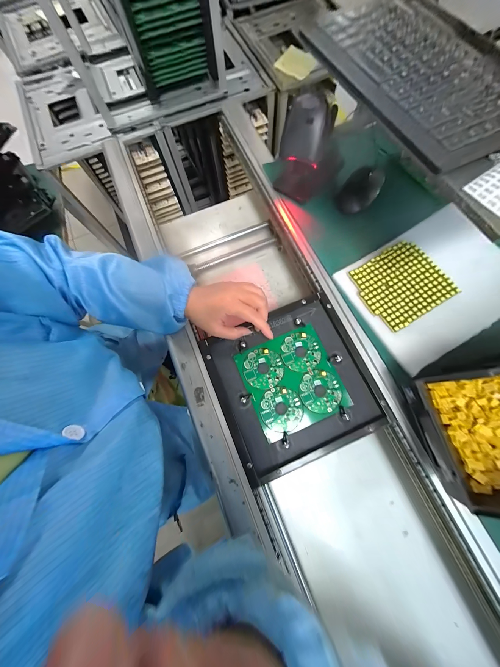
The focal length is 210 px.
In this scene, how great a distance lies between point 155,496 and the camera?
0.244m

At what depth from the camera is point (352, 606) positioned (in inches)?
14.30

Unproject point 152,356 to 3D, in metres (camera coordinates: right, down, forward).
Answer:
(-0.214, 0.051, 0.465)

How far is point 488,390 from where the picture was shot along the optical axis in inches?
10.74

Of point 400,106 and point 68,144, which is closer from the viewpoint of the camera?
point 400,106

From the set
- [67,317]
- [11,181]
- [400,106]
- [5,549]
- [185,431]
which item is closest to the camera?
[5,549]

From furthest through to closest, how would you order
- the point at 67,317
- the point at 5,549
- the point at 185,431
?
the point at 185,431, the point at 67,317, the point at 5,549

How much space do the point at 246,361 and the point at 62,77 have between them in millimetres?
955

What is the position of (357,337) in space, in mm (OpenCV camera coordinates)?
(179, 7, 350)

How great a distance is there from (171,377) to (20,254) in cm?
32.9

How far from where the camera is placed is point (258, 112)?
600 mm

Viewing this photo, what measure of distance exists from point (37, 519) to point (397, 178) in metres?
0.692

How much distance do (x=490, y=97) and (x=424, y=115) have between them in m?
0.078

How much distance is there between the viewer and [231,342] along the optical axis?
1.189 feet

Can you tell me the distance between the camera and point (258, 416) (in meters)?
0.332

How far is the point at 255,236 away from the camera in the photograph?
519mm

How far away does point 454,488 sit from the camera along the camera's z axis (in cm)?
25.8

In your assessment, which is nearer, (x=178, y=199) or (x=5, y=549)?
(x=5, y=549)

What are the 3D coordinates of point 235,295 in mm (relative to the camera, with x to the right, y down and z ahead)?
(-21, -57, 312)

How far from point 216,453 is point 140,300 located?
0.261 m

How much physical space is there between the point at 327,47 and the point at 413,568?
2.605 feet

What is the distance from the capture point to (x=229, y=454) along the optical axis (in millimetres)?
318

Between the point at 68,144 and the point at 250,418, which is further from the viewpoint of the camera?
the point at 68,144
